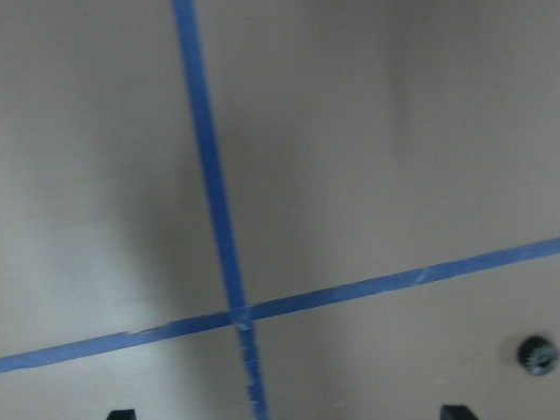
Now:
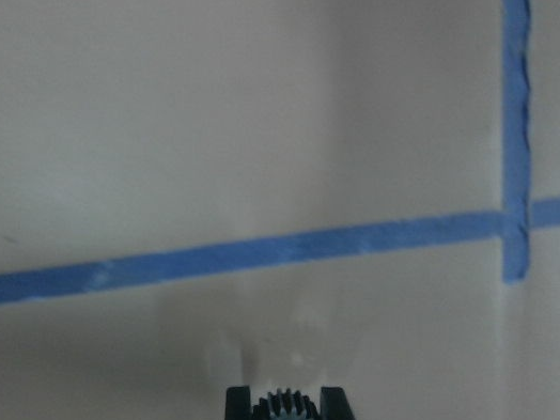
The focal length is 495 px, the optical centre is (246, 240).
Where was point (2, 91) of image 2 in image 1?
[379, 183]
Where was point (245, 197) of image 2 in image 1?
[501, 226]
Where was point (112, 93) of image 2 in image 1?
[436, 178]
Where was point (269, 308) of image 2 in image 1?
[510, 286]
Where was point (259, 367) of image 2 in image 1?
[501, 320]
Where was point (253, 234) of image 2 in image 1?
[504, 246]
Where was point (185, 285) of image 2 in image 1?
[465, 278]
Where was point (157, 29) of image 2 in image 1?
[463, 143]
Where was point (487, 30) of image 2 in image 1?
out of view
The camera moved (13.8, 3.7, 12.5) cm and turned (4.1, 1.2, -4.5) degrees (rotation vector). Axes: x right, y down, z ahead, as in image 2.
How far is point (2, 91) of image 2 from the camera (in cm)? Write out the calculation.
Same point in image 1: (379, 183)
Lens distortion: small
Without the rotation = (379, 183) rotated by (-4.1, -1.2, 4.5) degrees = (370, 229)
Shift in x = 370 - 2 = 368 px
Pixels from centre = 370 - 246 = 124 px
Depth = (focal length * move right - pixels from centre * move ahead) / shift = (495 * 13.8 - 124 * 12.5) / 368 = (6831 - 1550) / 368 = 5281 / 368 = 14.4 cm
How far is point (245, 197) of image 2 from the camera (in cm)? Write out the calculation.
Same point in image 1: (501, 226)
Lens distortion: small
Without the rotation = (501, 226) rotated by (-4.1, -1.2, 4.5) degrees = (487, 281)
Shift in x = 487 - 245 = 242 px
Pixels from centre = 487 - 246 = 241 px
Depth = (focal length * move right - pixels from centre * move ahead) / shift = (495 * 13.8 - 241 * 12.5) / 242 = (6831 - 3012.5) / 242 = 3818.5 / 242 = 15.8 cm
